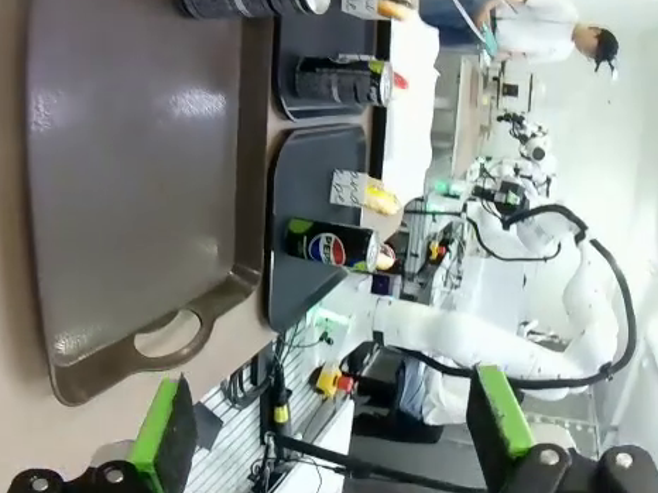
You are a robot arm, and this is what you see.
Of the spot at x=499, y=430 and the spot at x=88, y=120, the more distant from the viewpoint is the spot at x=88, y=120.
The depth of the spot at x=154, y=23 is 37.3 cm.
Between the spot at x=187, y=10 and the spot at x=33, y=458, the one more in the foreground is the spot at x=33, y=458.
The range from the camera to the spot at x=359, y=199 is 75.7 cm.
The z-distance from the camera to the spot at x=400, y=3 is 83.4 cm.
